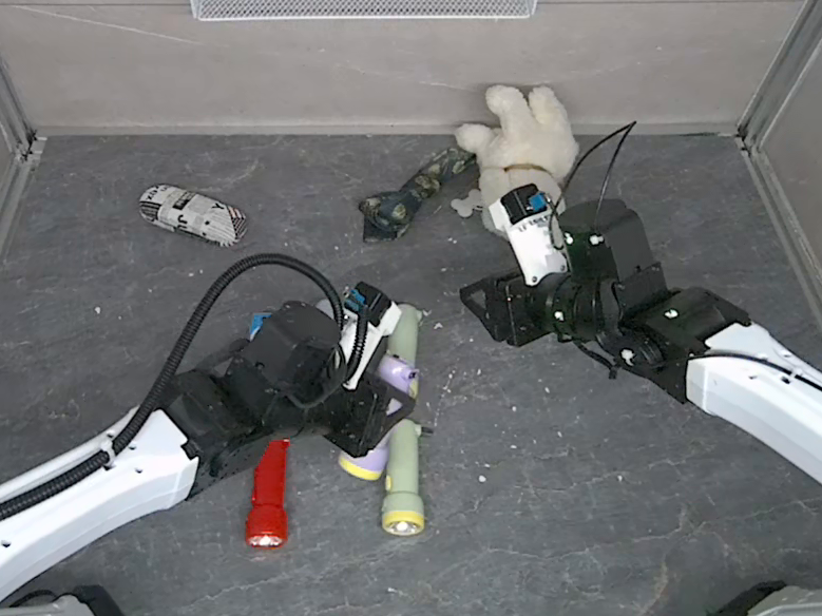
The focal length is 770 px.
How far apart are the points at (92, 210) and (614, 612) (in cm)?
84.8
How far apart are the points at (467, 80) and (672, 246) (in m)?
0.39
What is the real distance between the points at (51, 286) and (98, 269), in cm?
6.5
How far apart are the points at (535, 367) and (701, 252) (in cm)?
31.4
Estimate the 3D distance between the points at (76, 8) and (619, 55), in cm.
80.0
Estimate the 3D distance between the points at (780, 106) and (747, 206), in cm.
17.6
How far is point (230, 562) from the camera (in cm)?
83.1
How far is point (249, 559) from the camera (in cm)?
83.1
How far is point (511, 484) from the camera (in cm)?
87.8
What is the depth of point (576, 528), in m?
0.85
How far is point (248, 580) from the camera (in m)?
0.82
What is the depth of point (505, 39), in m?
1.13
